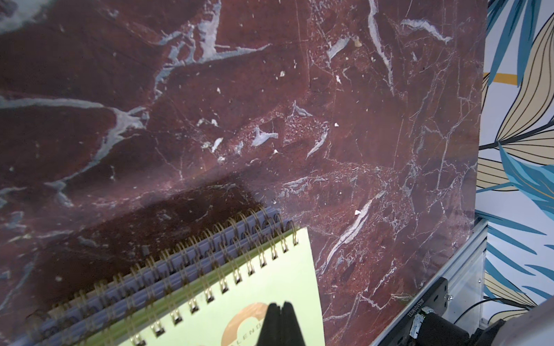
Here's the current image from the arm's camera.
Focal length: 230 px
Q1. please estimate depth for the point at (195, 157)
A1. 16.5 cm

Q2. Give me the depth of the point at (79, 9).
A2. 12.5 cm

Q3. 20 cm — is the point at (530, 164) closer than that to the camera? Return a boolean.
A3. false

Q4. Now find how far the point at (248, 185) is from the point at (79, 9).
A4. 13.6 cm

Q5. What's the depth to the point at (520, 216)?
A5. 47.8 cm

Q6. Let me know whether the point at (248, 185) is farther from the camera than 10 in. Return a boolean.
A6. false

